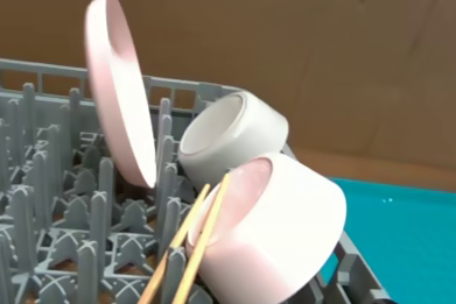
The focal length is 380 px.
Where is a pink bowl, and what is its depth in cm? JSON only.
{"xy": [133, 152], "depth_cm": 29.8}
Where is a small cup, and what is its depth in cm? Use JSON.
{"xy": [281, 218], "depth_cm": 22.0}
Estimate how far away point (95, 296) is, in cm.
23.5
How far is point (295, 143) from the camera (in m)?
0.628
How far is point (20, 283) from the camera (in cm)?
28.5
